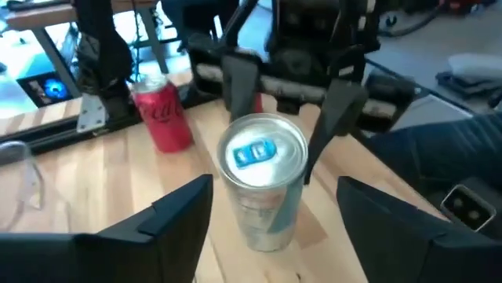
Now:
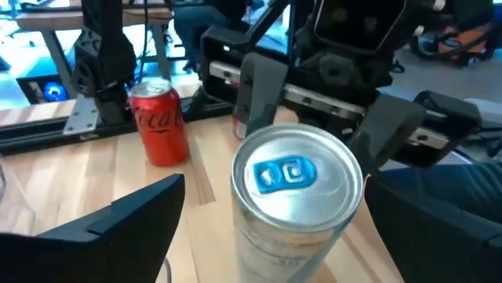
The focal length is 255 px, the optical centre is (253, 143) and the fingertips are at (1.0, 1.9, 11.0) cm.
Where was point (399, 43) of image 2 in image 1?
[347, 35]
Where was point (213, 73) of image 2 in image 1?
[200, 73]
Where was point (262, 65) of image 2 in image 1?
[236, 65]
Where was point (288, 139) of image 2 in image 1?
[255, 127]
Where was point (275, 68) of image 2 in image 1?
[247, 67]
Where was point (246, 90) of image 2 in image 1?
[227, 87]
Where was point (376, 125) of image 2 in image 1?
[331, 105]
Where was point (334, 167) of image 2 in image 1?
[289, 143]
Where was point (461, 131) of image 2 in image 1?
[405, 102]
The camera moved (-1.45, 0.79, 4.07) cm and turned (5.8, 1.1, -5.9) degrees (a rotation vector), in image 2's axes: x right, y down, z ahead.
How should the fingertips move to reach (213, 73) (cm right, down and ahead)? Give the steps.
Match in image 1: (200, 73)
Lens distortion: small
With the camera's turn undone = (200, 73) rotated by (-5.8, -1.1, 5.9) degrees = (202, 95)
Disparity in y = 95 - 73 = 22 px
Pixels from centre = 95 - 143 = -48 px
Depth = (focal length * move down - pixels from centre * move ahead) / disparity = (255 * 0.79 - (-48) * 4.07) / 22 = (201.45 - (-195.36)) / 22 = 396.81 / 22 = 18.0 cm
Right of the camera = (x - centre x) * depth / focal length = (213 - 253) * 18.0 / 255 = -2.8 cm
Down from the camera = (y - centre y) * depth / focal length = (73 - 143) * 18.0 / 255 = -4.9 cm
Offset = (right, down, depth) - fingertips = (-2.8, -4.9, 18.0) - (1.0, 1.9, 11.0) = (-3.8, -6.8, 7.0) cm
If I closed now, would that point be between the fingertips? no
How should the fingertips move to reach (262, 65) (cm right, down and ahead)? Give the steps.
Match in image 1: (236, 65)
Lens distortion: small
With the camera's turn undone = (236, 65) rotated by (-5.8, -1.1, 5.9) degrees = (238, 91)
Disparity in y = 91 - 65 = 26 px
Pixels from centre = 91 - 143 = -52 px
Depth = (focal length * move down - pixels from centre * move ahead) / disparity = (255 * 0.79 - (-52) * 4.07) / 26 = (201.45 - (-211.64)) / 26 = 413.09 / 26 = 15.9 cm
Right of the camera = (x - centre x) * depth / focal length = (262 - 253) * 15.9 / 255 = 0.6 cm
Down from the camera = (y - centre y) * depth / focal length = (65 - 143) * 15.9 / 255 = -4.9 cm
Offset = (right, down, depth) - fingertips = (0.6, -4.9, 15.9) - (1.0, 1.9, 11.0) = (-0.4, -6.8, 4.9) cm
If I closed now, would that point be between the fingertips? no
